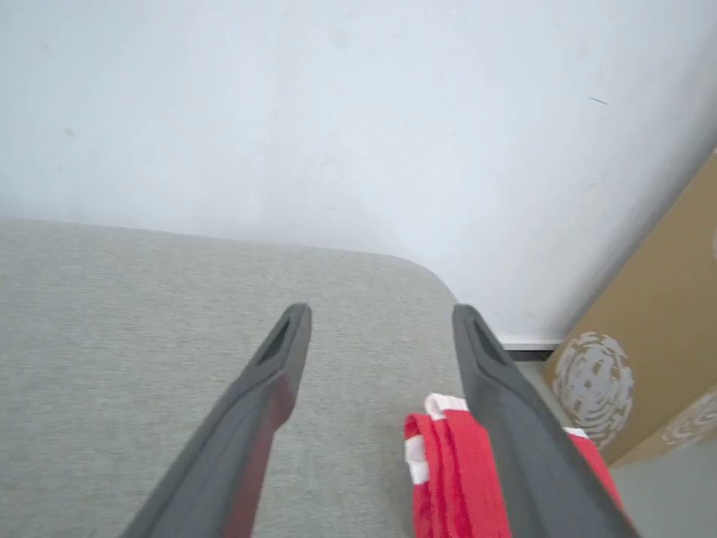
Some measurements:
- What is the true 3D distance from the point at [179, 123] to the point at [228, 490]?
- Roughly 481 millimeters in a straight line.
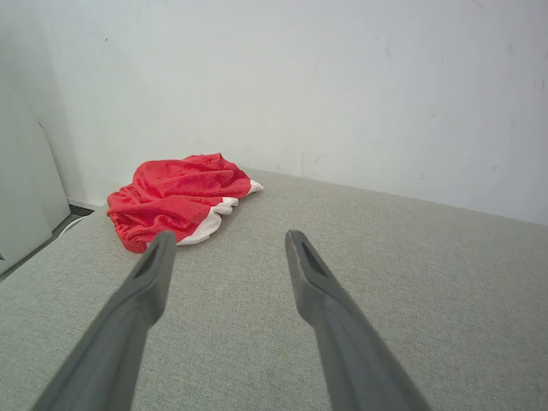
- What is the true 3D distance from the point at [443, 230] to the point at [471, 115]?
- Roughly 309 millimeters in a straight line.
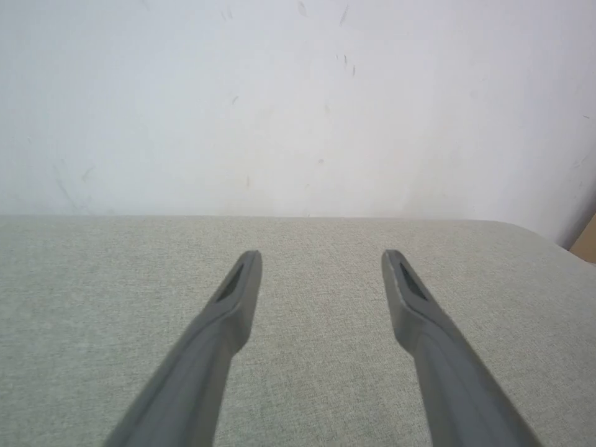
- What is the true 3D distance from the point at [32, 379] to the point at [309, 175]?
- Roughly 450 millimeters in a straight line.
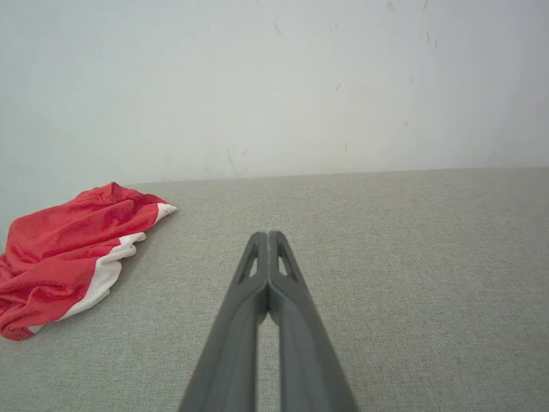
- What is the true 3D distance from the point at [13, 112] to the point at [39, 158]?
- Roughly 110 millimeters in a straight line.
